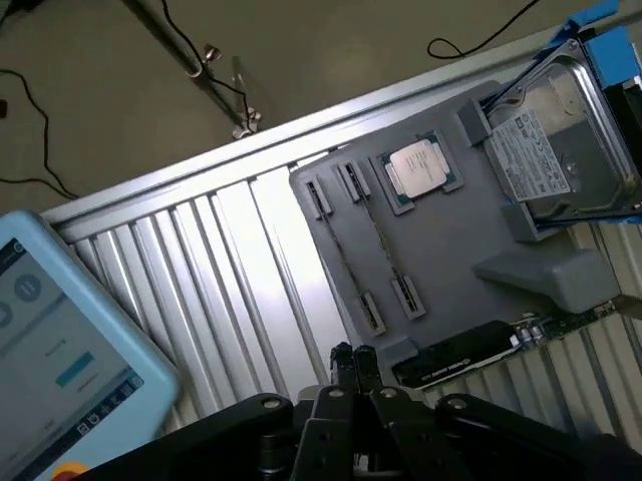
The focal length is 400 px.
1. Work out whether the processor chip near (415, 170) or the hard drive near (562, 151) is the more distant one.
Looks like the processor chip.
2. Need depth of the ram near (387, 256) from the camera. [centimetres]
34.4 cm.
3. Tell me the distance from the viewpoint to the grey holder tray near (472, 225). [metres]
0.345 m, roughly.
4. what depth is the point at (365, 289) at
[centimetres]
I'd estimate 34.6 cm.
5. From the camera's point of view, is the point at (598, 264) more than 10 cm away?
Yep
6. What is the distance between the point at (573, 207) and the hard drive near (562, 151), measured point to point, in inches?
Looks like 1.7 in.
